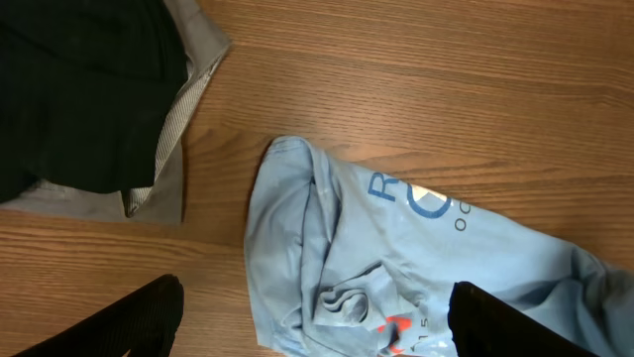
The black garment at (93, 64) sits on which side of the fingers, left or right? left
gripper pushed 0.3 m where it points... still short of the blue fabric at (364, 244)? no
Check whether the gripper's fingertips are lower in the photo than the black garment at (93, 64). yes
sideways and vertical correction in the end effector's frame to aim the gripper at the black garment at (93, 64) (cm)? 14.8 cm to the left, 4.7 cm up
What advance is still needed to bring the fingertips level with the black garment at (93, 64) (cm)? 15.2 cm
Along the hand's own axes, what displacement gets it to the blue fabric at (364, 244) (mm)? 49 mm to the right, 136 mm down, 200 mm forward
